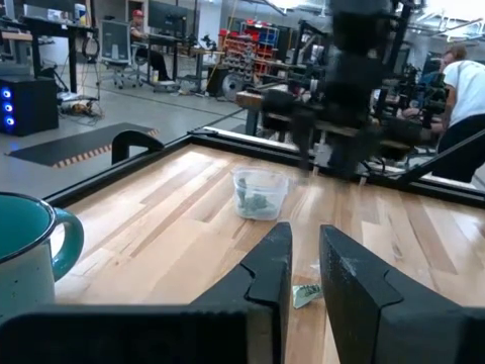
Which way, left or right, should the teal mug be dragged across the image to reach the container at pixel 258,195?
right
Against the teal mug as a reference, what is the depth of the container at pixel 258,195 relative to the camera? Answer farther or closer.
farther
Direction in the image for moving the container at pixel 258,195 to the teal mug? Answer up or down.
down
